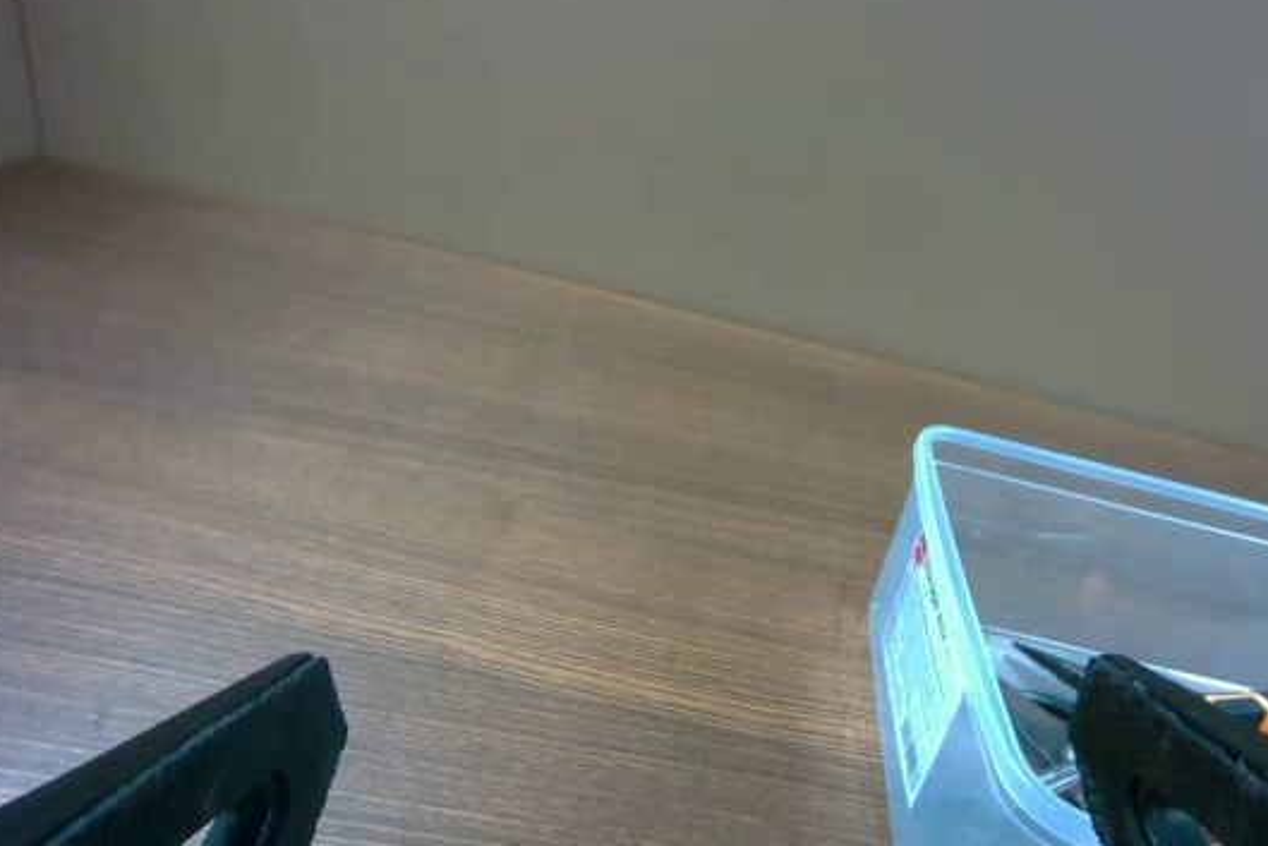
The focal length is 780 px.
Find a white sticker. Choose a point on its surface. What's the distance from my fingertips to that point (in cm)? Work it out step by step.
Where the fingertips would meet: pixel (706, 692), depth ≈ 9.5 cm
White sticker: pixel (921, 662), depth ≈ 26.4 cm
Forward = object depth - fingertip depth = 26.4 - 9.5 = 16.9 cm
Right of the fingertips ≈ 7.1 cm
Down from the fingertips ≈ 5.0 cm
Straight-line distance = sqrt(forward^2 + right^2 + down^2) = sqrt(16.9^2 + 7.1^2 + 5.0^2) = 19.0 cm
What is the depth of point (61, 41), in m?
0.565
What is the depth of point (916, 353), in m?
0.626
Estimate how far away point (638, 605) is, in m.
0.339
